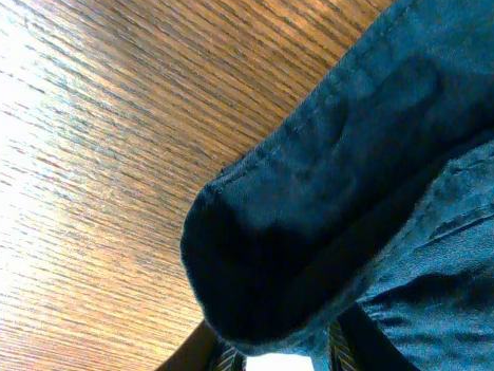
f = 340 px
(1) Before approaching the garment near 423,205, how far must I move horizontally and vertically to be lined up? Use mm. Answer in JSON. Positive means right and up.
Solution: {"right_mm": 33, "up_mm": 30}
